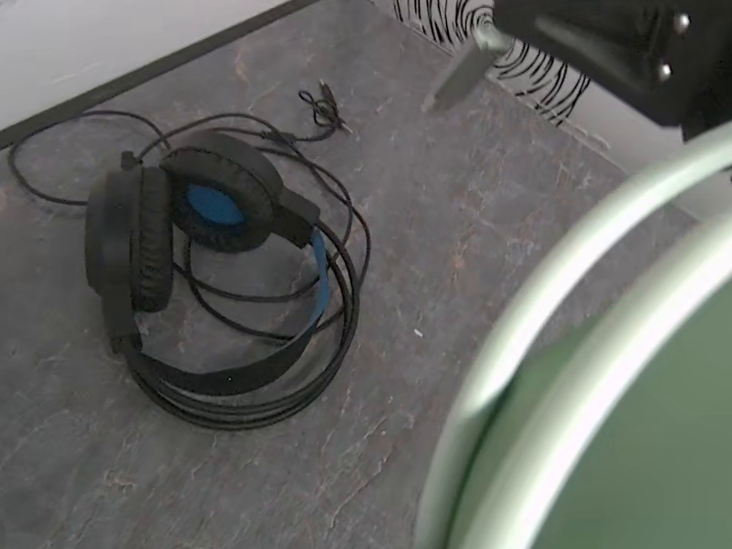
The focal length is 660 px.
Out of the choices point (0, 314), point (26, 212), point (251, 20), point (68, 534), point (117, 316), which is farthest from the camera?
point (251, 20)

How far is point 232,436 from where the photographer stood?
0.498 m

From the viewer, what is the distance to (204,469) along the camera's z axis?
48.4 cm

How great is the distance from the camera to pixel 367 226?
0.617 metres

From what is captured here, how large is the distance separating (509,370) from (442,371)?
46.3 centimetres

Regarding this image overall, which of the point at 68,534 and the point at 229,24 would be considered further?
the point at 229,24

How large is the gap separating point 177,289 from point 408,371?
0.198 m

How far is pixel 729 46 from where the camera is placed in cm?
19.1

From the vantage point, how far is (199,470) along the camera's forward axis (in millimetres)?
482

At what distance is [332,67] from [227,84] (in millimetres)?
123

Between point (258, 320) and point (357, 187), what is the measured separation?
17.1cm

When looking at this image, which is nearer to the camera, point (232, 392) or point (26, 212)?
point (232, 392)

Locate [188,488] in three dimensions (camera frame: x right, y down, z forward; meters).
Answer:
(-0.115, 0.132, 0.474)

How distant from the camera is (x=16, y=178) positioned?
1.974 feet

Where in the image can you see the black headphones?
(196, 238)

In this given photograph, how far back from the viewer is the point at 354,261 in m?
0.601

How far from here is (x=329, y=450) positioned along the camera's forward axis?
0.501 metres

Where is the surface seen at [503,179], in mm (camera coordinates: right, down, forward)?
(151, -96, 687)
